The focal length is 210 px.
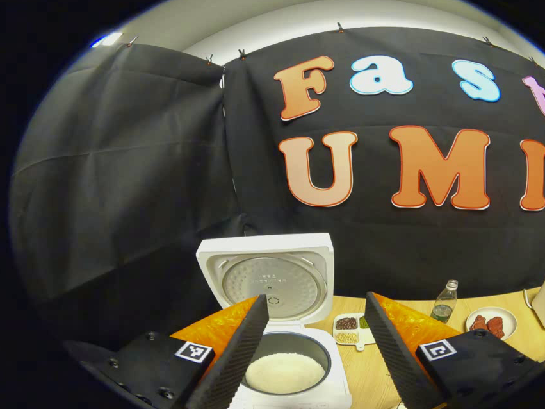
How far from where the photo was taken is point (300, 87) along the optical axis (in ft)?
2.46

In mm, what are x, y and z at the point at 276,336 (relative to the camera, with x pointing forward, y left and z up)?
(377, 7, -336)

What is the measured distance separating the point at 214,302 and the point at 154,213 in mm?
532

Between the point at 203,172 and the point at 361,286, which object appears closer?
the point at 361,286

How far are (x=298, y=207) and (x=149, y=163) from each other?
0.63 metres

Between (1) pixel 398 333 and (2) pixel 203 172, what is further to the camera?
(2) pixel 203 172

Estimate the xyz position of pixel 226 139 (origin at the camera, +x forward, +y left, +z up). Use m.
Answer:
(1.001, 0.250, 0.378)

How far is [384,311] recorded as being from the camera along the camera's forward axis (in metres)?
0.10

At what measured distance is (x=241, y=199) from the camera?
1042 millimetres

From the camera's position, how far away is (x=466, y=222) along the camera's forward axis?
0.44 meters

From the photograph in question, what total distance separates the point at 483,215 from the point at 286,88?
967 mm

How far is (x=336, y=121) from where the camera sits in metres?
0.68

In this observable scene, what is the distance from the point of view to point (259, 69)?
0.84m

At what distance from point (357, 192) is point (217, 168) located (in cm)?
63.5

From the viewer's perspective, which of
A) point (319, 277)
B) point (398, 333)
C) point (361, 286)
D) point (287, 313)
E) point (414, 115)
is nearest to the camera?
point (398, 333)

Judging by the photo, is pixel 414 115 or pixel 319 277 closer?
pixel 319 277

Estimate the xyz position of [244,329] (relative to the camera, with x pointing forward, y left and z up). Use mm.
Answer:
(95, 20, -78)

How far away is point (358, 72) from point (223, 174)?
0.79 meters

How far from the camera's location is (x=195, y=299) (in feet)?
2.46

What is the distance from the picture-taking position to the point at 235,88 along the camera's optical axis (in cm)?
93.3

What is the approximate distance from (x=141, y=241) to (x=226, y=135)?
70.3 cm

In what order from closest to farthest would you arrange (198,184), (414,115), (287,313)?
(287,313), (414,115), (198,184)

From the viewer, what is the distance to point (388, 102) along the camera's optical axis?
553mm
